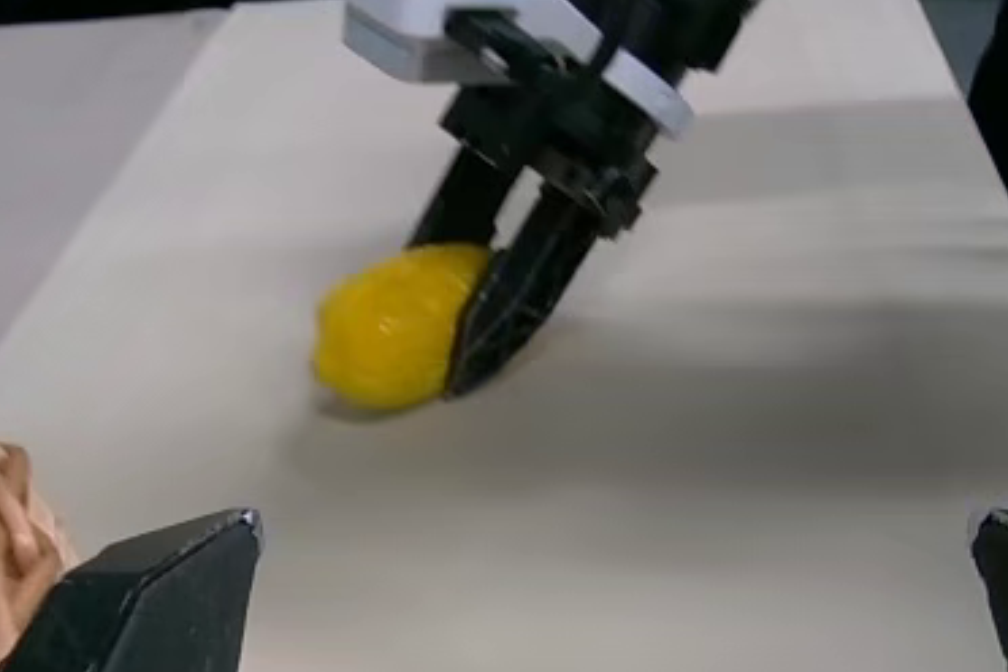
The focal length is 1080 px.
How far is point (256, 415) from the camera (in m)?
0.375
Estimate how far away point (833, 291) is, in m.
0.382
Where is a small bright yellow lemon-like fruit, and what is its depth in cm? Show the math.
Pixel: (388, 321)
Edge pixels: (362, 404), (416, 248)
Span in pixels = sqrt((416 - 362)^2 + (404 - 248)^2) = 165 px
True span: about 5.5 cm
Depth = focal length * true span / span in pixels = 1080 * 5.5 / 165 = 36.0 cm
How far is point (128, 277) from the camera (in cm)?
45.6
